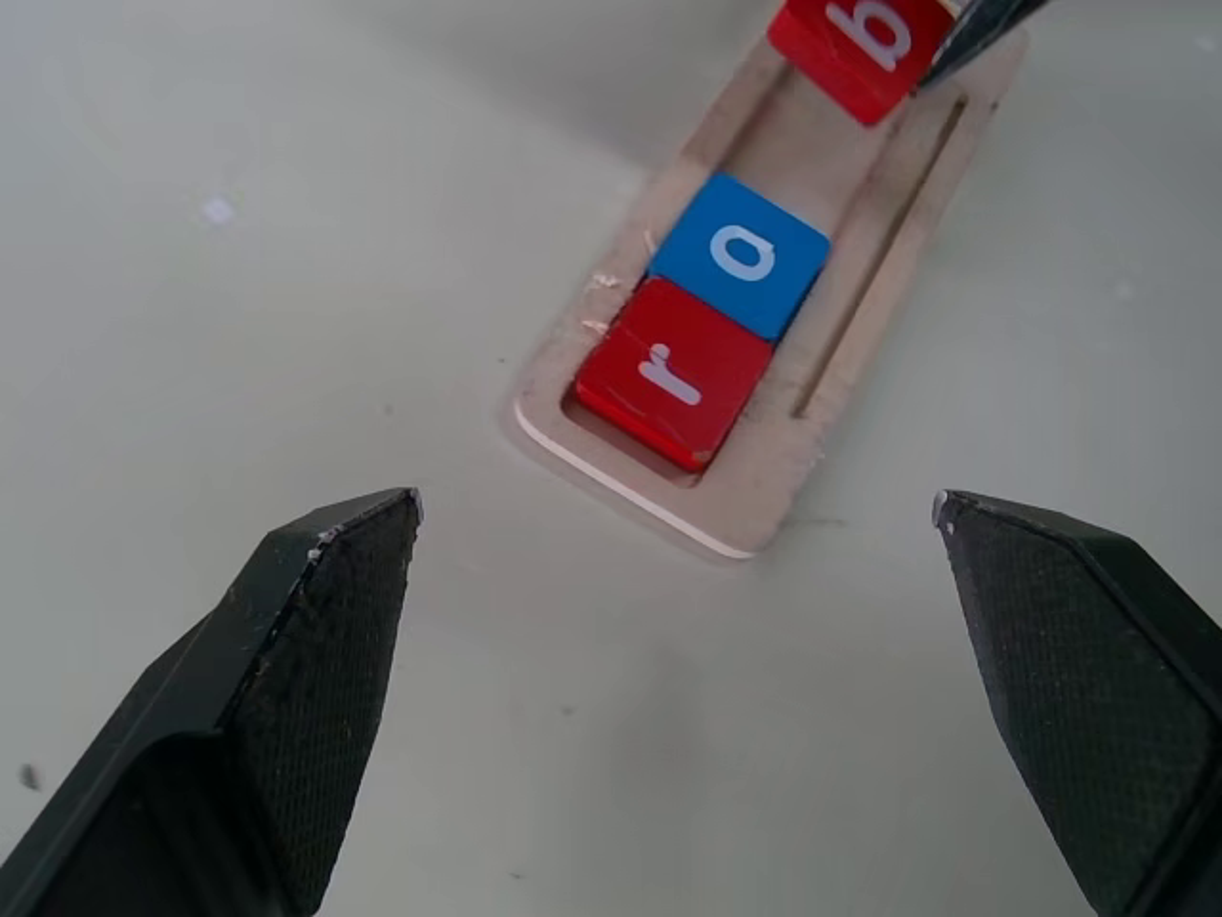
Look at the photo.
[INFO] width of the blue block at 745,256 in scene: 1.2 inches
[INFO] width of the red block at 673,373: 1.2 inches
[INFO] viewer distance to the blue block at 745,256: 6.4 inches
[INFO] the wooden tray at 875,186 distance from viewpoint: 6.9 inches
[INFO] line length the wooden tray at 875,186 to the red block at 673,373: 2.9 inches
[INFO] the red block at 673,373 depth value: 6.0 inches
